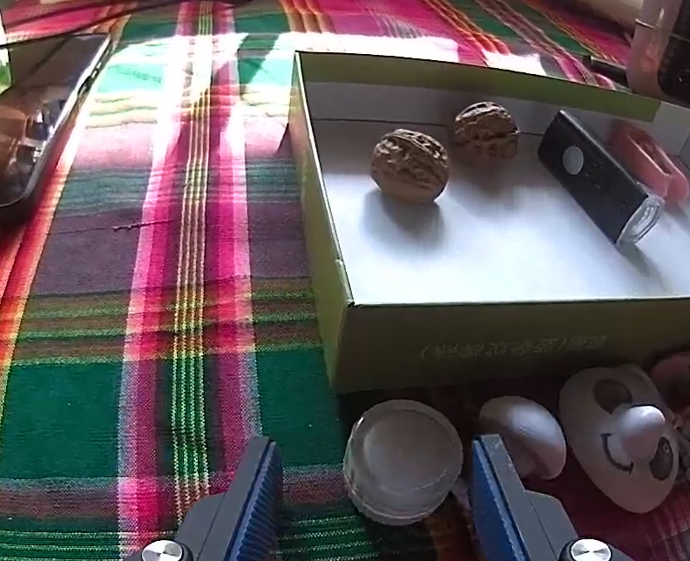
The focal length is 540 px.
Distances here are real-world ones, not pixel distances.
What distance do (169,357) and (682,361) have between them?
0.163 metres

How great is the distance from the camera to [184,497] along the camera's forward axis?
0.121 metres

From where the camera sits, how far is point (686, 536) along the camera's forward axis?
123mm

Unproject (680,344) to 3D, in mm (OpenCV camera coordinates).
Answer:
(114, 20, 157)

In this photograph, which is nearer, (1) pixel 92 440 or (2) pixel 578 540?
(2) pixel 578 540

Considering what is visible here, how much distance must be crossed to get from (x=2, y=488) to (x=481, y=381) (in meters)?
0.139

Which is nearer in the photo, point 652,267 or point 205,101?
point 652,267

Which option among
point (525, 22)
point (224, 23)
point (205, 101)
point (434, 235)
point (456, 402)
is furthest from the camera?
point (525, 22)

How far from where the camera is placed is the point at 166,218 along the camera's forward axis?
0.612ft

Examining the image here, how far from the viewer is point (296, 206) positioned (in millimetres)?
199

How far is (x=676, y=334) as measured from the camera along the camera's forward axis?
0.151 m

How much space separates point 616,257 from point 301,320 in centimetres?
13.4

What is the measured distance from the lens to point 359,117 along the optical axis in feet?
0.793

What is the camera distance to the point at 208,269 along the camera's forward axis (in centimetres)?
17.2

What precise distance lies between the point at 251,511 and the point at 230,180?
0.143 meters

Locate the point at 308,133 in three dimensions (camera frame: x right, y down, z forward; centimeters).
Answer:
(-1.2, -4.7, 16.8)

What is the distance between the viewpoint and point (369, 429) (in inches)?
4.78

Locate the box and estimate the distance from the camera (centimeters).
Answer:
(548, 331), 13.7 centimeters
